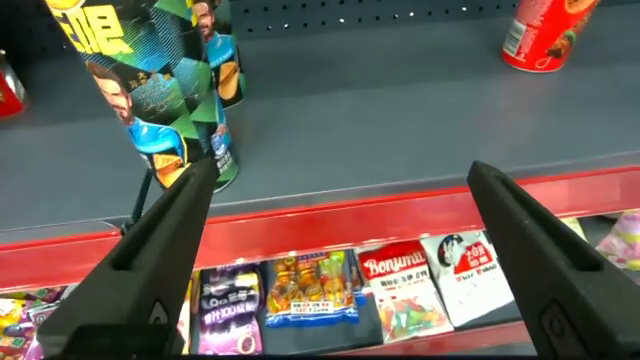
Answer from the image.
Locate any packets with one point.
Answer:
(401, 290)
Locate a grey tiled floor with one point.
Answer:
No grey tiled floor in view, so I can't say.
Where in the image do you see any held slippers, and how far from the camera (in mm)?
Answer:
I can't spot any held slippers.
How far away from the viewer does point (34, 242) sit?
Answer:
In this image, the depth of point (34, 242) is roughly 243 mm.
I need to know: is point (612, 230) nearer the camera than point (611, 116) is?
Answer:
no
